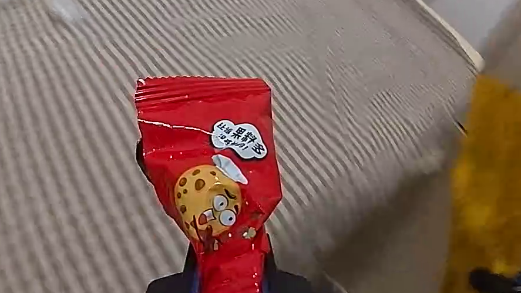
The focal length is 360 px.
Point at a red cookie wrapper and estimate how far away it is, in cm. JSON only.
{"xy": [207, 131], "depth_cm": 11.1}
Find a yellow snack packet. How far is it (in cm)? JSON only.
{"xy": [494, 179], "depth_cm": 21.5}
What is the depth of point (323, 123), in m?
0.38
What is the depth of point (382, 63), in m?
0.51
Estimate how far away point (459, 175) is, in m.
0.25
